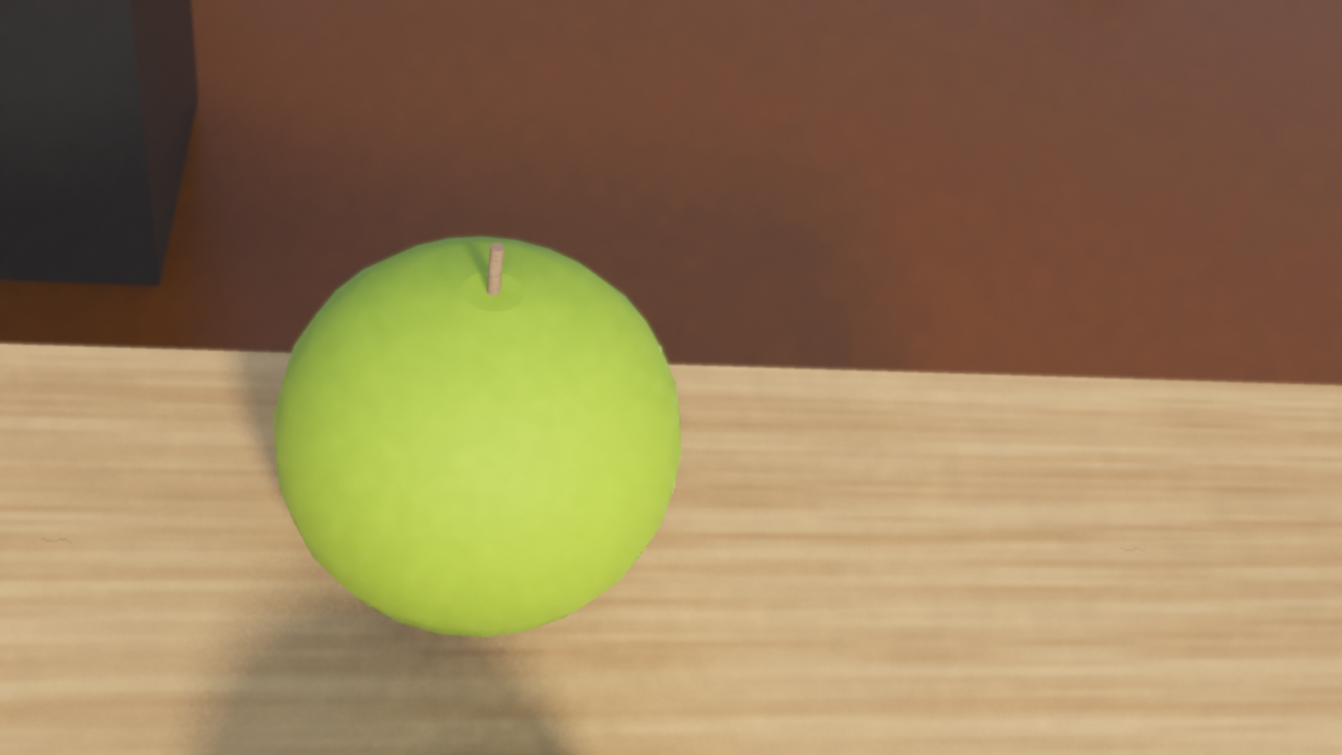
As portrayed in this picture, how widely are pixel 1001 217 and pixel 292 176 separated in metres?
0.842

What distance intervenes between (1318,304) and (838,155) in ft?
1.976

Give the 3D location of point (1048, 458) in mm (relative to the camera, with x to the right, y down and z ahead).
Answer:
(94, 20, 374)

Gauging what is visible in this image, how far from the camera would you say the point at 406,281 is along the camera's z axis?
0.276m

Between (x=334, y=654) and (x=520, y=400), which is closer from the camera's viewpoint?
(x=520, y=400)

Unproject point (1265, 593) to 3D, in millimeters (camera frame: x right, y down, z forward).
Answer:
(139, 50, 350)

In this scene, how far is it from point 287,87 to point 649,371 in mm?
1634

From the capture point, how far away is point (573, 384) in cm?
26.7

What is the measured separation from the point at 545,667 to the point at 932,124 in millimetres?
1750

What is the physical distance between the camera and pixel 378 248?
5.271 ft

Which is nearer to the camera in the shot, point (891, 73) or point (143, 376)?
point (143, 376)

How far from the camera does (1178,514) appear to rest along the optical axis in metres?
0.365

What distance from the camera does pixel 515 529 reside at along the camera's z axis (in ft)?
0.864

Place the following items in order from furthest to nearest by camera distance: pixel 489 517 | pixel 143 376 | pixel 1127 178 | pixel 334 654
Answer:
1. pixel 1127 178
2. pixel 143 376
3. pixel 334 654
4. pixel 489 517

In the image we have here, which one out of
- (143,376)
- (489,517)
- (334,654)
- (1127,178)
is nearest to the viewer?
(489,517)

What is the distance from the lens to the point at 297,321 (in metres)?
1.502

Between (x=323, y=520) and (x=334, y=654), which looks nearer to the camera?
(x=323, y=520)

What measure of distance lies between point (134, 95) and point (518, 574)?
1.217 m

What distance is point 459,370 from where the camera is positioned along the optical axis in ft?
0.861

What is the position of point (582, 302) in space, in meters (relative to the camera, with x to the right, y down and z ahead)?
(-0.017, -0.014, 0.279)

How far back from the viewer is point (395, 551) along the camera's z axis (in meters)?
0.266

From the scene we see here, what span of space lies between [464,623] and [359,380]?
0.164ft

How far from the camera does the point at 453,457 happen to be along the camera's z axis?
0.259 meters
